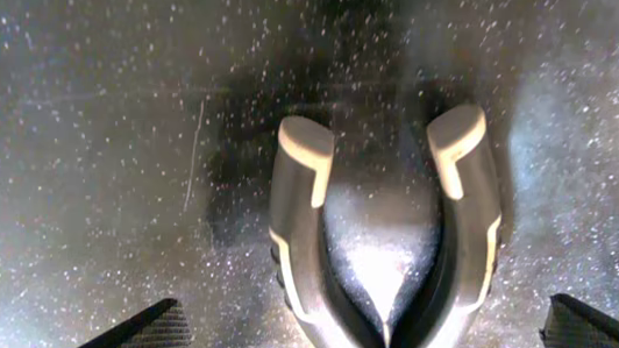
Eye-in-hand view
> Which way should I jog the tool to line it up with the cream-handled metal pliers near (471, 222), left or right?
From what I can see, right.
